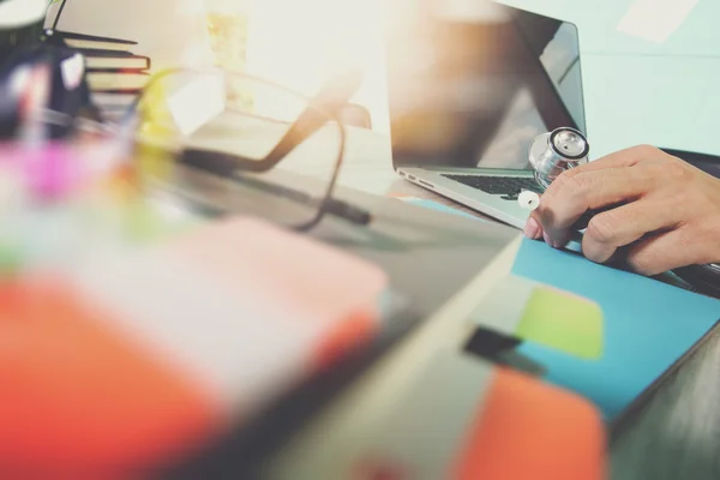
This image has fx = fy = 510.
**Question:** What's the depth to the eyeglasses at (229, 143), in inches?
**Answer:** 9.0 inches

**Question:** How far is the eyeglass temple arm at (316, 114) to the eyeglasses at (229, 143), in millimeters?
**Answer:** 51 millimeters

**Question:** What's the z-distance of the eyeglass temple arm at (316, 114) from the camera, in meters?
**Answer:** 0.257 meters

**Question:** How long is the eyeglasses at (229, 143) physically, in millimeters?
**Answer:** 136 millimeters

